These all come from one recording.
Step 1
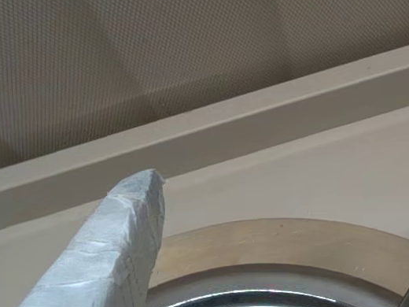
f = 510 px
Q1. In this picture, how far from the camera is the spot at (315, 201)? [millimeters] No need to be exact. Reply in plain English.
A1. The z-distance from the camera to the spot at (315, 201) is 227 millimeters.

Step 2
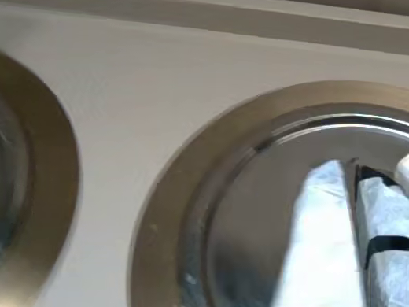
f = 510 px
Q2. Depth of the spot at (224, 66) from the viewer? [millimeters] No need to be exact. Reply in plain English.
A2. The spot at (224, 66) is at a depth of 415 millimeters.

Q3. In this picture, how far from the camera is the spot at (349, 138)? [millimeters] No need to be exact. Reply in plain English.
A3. The image puts the spot at (349, 138) at a depth of 361 millimeters.

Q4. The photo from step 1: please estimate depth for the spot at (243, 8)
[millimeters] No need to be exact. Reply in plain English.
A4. The z-distance from the camera to the spot at (243, 8) is 235 millimeters.

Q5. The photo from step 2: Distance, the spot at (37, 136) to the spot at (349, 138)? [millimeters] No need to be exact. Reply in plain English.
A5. As the crow flies, the spot at (37, 136) to the spot at (349, 138) is 218 millimeters.

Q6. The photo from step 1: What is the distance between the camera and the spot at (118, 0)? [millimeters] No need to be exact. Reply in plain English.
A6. The image puts the spot at (118, 0) at a depth of 226 millimeters.

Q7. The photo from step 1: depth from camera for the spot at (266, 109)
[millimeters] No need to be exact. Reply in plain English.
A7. Looking through the camera, the spot at (266, 109) is about 228 millimeters away.

